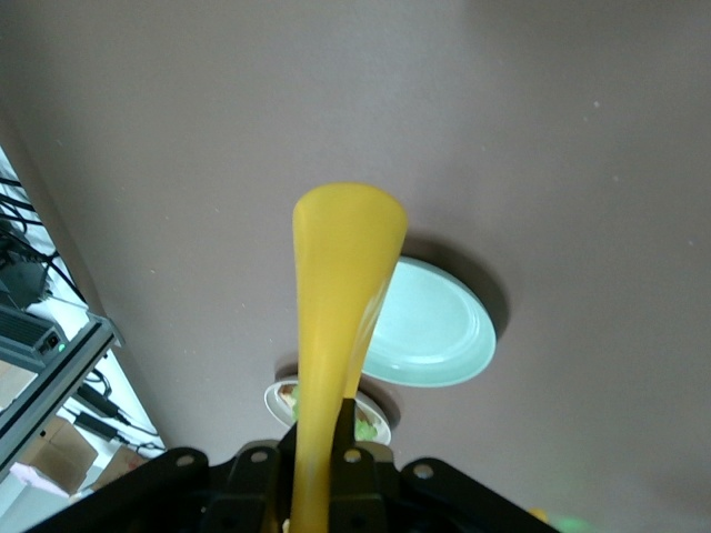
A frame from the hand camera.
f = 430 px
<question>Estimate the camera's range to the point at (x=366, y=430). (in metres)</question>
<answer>0.609 m.</answer>
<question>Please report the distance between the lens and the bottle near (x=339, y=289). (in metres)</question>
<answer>0.131 m.</answer>
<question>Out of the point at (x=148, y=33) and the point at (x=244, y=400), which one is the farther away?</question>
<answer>The point at (x=244, y=400).</answer>
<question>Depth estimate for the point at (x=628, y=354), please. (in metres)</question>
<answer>0.402 m.</answer>
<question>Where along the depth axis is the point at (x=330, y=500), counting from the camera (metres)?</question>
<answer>0.092 m.</answer>
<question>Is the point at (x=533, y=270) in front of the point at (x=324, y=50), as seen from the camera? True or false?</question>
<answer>False.</answer>
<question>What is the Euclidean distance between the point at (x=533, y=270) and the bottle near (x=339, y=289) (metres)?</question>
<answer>0.282 m.</answer>
